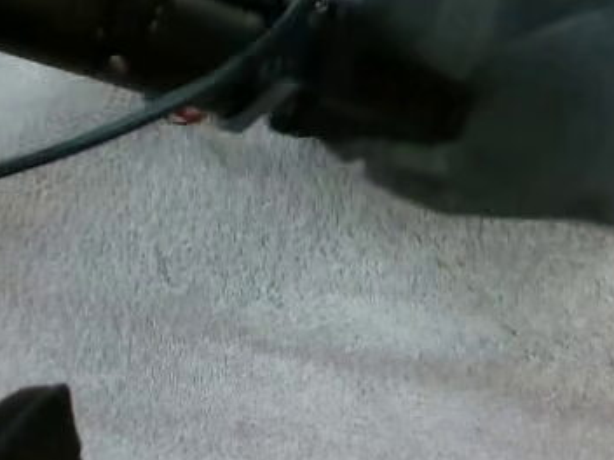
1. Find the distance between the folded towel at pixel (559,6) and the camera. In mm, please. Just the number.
422
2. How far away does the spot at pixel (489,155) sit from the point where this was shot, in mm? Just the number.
419
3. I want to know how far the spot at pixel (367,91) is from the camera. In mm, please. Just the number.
374
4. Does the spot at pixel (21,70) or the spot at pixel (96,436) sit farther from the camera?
spot at pixel (21,70)
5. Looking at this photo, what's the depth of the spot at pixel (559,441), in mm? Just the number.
393
